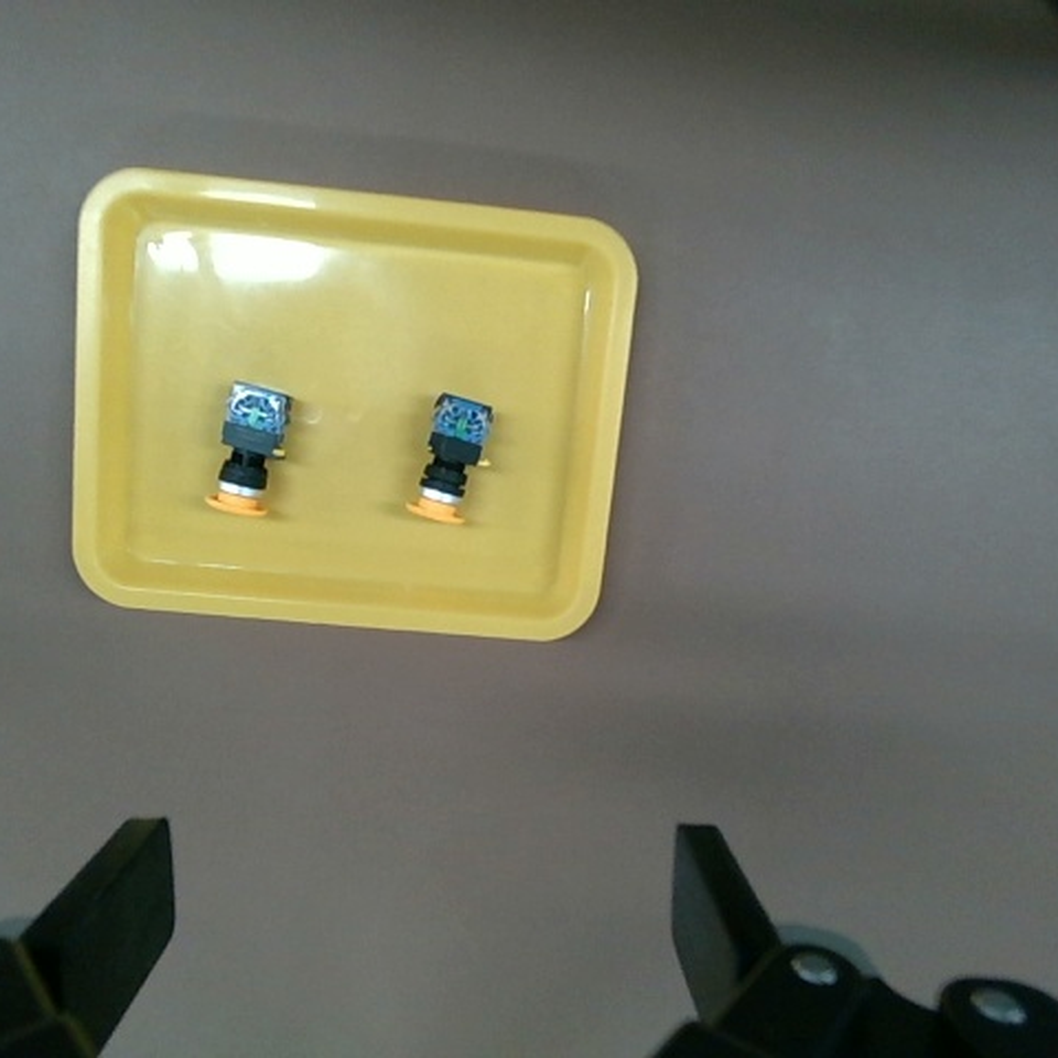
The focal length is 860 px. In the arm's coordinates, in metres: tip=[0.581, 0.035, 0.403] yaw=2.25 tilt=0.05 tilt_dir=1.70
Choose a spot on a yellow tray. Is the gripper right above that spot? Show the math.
Yellow tray: pixel (358, 303)
Spot straight below the gripper: (441, 535)
Error right in the image ≈ -0.050 m
Error up in the image ≈ 0.152 m
Image right, in the arm's axes = (cos(yaw), sin(yaw)) = (cos(2.25), sin(2.25)) = (-0.628, 0.778)
Image up, in the arm's axes = (-sin(yaw), cos(yaw)) = (-0.778, -0.628)
Move = error right * image right + error up * image up = -0.050 * (-0.628, 0.778) + 0.152 * (-0.778, -0.628) = (-0.087, -0.134) m
Target = tip + move = (0.581, 0.035) + (-0.087, -0.134) = (0.494, -0.099) m
Distance to move = sqrt((-0.087)^2 + (-0.134)^2) = 0.160 m
Lined up (within 0.02 m)? 0.160 >= 0.02, so no
